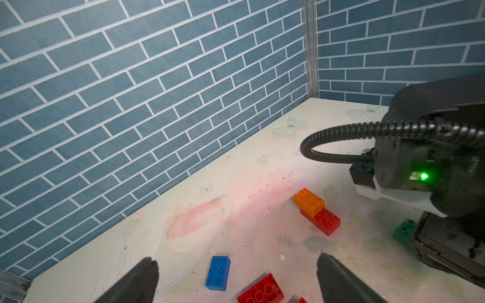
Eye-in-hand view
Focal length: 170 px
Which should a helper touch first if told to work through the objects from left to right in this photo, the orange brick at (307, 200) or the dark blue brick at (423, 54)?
the orange brick
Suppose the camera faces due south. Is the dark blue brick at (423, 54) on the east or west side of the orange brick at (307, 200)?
west
